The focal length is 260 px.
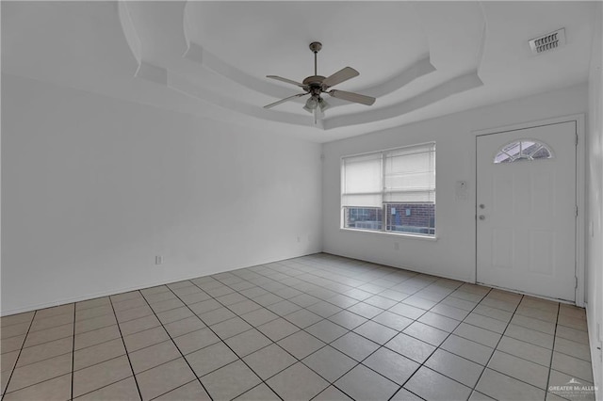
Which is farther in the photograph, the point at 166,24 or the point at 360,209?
the point at 360,209

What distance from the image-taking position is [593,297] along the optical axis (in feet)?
7.43

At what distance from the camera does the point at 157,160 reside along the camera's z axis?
3977mm

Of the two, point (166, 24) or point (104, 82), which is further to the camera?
point (104, 82)

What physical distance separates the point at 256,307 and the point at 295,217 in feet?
9.05

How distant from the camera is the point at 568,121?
3195 millimetres

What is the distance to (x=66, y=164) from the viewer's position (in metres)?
3.26

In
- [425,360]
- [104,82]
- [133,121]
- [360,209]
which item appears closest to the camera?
[425,360]

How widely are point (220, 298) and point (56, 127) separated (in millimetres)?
2913

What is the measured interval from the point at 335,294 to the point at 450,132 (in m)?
3.10

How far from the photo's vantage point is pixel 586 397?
1730 mm

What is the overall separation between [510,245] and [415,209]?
1.47 metres

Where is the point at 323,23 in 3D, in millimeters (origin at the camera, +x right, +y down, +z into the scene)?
(209, -1679, 2484)

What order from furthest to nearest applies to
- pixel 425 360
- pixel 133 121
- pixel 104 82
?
pixel 133 121
pixel 104 82
pixel 425 360

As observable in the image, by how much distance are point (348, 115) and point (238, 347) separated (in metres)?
4.09

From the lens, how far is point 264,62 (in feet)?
10.4

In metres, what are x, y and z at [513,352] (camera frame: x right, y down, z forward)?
(1.81, 1.30, 2.24)

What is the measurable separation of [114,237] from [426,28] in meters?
4.37

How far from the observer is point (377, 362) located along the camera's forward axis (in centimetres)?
212

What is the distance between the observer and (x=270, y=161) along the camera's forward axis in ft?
17.5

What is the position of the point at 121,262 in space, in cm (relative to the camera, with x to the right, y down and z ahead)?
(-250, 85, 364)

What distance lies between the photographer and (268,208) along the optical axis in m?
5.32

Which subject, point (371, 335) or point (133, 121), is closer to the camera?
point (371, 335)
